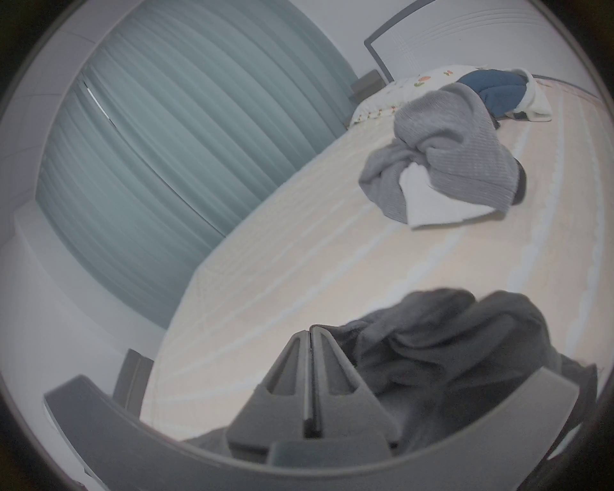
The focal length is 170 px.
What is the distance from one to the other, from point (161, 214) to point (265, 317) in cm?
143.5

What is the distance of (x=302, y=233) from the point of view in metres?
0.359

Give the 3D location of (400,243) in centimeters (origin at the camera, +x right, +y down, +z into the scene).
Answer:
(11.3, -0.3, 18.2)

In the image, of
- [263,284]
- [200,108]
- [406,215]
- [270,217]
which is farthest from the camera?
[200,108]

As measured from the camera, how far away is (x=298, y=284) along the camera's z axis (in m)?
0.253

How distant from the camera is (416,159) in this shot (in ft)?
0.565

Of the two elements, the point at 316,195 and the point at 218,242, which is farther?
the point at 218,242

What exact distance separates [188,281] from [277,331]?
1.644 meters

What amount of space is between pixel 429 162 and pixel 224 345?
420mm

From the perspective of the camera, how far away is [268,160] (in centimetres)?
112.7

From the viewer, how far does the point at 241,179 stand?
114.0cm

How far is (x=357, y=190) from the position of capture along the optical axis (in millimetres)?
328

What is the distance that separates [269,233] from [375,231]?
349 mm

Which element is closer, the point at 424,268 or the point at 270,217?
the point at 424,268

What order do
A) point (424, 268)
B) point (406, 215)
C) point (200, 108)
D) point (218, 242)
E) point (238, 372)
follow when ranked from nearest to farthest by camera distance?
point (424, 268), point (406, 215), point (238, 372), point (200, 108), point (218, 242)

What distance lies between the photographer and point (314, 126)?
3.562 ft

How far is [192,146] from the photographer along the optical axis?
3.064 ft

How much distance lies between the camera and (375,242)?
20.9 cm

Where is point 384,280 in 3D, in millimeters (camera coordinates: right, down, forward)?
(84, 37, 166)

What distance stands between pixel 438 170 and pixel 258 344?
31.0 cm

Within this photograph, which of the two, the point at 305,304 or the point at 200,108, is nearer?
the point at 305,304

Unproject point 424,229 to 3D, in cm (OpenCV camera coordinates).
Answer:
(13.9, -1.9, 16.9)

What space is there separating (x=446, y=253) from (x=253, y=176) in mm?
1264
